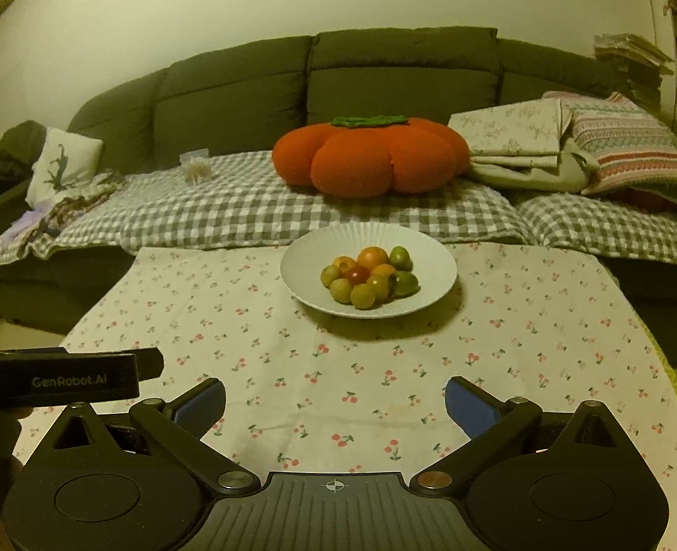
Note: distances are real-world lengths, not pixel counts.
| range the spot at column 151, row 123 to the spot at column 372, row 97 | 802 millimetres |
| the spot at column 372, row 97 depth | 900 millimetres |
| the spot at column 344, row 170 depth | 490 millimetres |
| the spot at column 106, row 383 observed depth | 127 millimetres |
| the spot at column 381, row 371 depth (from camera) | 306 millimetres |
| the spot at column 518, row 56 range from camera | 785 millimetres |
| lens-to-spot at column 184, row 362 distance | 334 millimetres |
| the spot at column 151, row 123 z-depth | 1039 millimetres |
